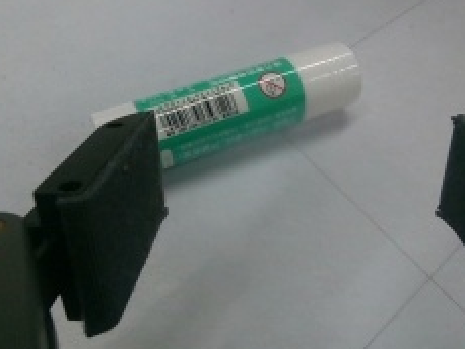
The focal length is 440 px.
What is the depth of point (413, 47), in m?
0.205
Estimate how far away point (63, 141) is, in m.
0.159
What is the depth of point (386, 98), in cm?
18.8
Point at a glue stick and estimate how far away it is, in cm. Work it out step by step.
Location: (250, 102)
Endpoints: (221, 76), (240, 140)
Apparent size = √((240 - 221)² + (140 - 76)²) = 67 px
Physical size ≈ 2.3 cm
Depth = focal length · physical size / apparent size = 440 · 2.3 / 67 = 15.1 cm
